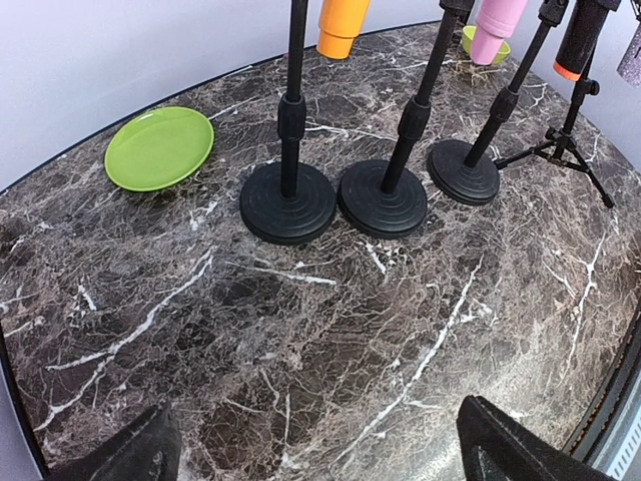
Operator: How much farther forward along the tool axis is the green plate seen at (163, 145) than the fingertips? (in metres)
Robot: 0.366m more.
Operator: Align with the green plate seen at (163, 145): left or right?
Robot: Left.
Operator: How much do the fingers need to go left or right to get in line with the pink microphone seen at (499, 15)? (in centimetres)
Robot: Best guess: 13.5cm right.
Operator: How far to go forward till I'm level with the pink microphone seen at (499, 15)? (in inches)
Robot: 7.1in ahead.
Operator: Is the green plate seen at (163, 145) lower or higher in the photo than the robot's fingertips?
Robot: The green plate seen at (163, 145) is higher in the photo.
